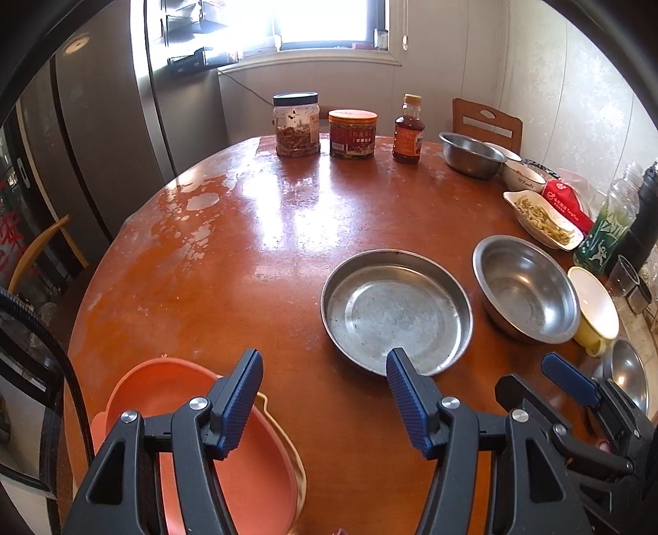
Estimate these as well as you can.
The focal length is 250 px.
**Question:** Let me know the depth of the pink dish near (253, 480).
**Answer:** 12.6 centimetres

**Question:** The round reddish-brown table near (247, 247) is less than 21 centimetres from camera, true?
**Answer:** no

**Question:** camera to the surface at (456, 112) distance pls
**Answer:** 83.5 centimetres

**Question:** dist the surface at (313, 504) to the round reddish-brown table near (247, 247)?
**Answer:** 27.3 centimetres

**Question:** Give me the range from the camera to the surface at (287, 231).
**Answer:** 31.1 centimetres

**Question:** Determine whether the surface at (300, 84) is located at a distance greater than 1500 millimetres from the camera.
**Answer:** no

